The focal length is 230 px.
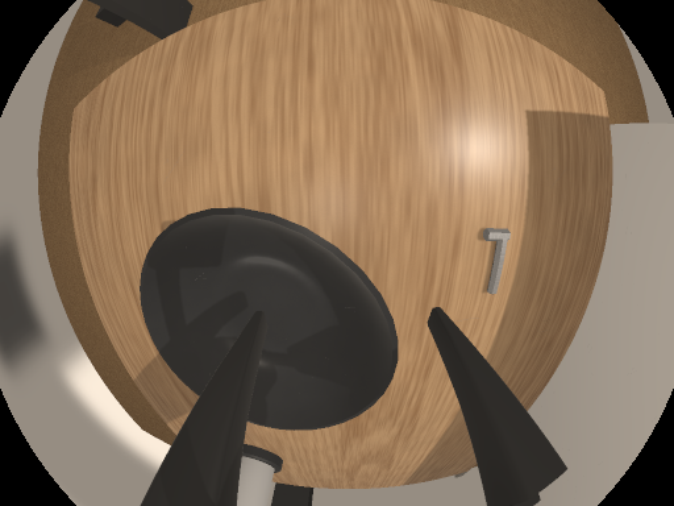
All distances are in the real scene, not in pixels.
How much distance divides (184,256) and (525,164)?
0.789 feet

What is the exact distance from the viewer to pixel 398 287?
0.146 meters

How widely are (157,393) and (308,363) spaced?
29.2 centimetres

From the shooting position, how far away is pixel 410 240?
0.447 ft

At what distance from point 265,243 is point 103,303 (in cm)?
27.6

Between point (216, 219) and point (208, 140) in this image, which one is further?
point (208, 140)

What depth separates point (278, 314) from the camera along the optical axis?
15.2cm

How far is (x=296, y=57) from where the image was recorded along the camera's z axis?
0.338 ft

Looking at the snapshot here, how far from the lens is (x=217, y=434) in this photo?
4.7 cm

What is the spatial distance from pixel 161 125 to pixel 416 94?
18.3 centimetres

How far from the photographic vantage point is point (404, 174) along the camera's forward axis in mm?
124

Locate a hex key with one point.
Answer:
[498,254]

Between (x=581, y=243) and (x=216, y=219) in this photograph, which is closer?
(x=216, y=219)

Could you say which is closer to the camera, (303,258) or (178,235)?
(178,235)

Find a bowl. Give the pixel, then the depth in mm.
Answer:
(300,301), 148 mm

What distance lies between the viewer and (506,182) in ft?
0.395

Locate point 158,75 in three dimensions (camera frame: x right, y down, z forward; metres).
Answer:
(-0.146, -0.145, 0.101)

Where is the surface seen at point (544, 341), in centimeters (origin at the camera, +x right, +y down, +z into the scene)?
(23.1, 9.9, 16.2)

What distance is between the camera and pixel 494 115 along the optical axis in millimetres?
107
